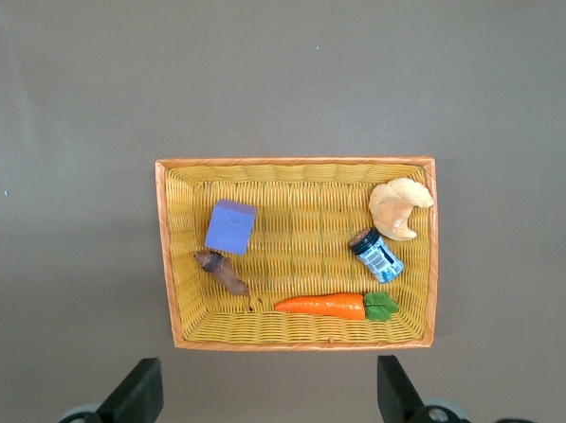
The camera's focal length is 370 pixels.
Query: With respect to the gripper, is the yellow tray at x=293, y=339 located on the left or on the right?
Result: Right.
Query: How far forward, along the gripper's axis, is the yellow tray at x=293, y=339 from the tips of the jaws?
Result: 37.8 centimetres.
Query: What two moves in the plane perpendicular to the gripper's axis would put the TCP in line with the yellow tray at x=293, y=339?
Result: Right 1.2 centimetres; down 15.4 centimetres.
